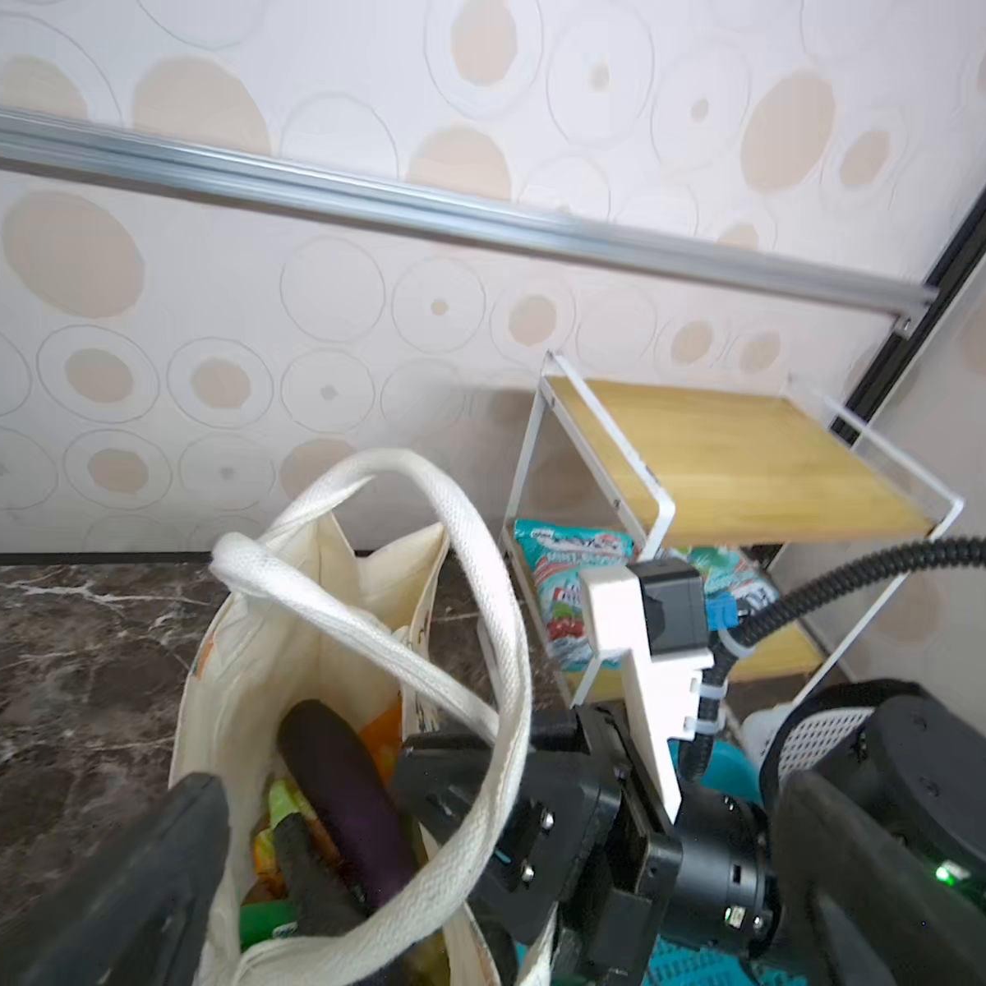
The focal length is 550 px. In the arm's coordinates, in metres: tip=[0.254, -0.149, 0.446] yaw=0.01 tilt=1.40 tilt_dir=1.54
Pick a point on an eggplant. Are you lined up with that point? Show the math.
Eggplant: at (343, 784)
Going straight down, the gripper lands: below the picture
Offset right in the picture ≈ -0.035 m
Offset up in the picture ≈ 0.147 m
Picture right, in the arm's axes = (cos(yaw), sin(yaw)) = (cos(0.01), sin(0.01)) = (1.000, 0.010)
Picture up, in the arm's axes = (-sin(yaw), cos(yaw)) = (-0.010, 1.000)
Move = offset right × picture right + offset up × picture up = -0.035 × (1.000, 0.010) + 0.147 × (-0.010, 1.000) = (-0.036, 0.147) m
New position = tip + move = (0.254, -0.149) + (-0.036, 0.147) = (0.218, -0.002) m
Length of the move = √((-0.036)² + 0.147²) = 0.151 m
Lined up (within 0.02 m)? 0.151 ≥ 0.02, so no
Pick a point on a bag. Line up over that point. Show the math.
Bag: at (259, 657)
Going straight down, the gripper lands: below the picture
Offset right in the picture ≈ -0.097 m
Offset up in the picture ≈ 0.174 m
Picture right, in the arm's axes = (cos(yaw), sin(yaw)) = (cos(0.01), sin(0.01)) = (1.000, 0.010)
Picture up, in the arm's axes = (-sin(yaw), cos(yaw)) = (-0.010, 1.000)
Move = offset right × picture right + offset up × picture up = -0.097 × (1.000, 0.010) + 0.174 × (-0.010, 1.000) = (-0.099, 0.173) m
New position = tip + move = (0.254, -0.149) + (-0.099, 0.173) = (0.155, 0.024) m
Length of the move = √((-0.099)² + 0.173²) = 0.199 m
Lined up before moving (within 0.02 m)? 0.199 ≥ 0.02, so no
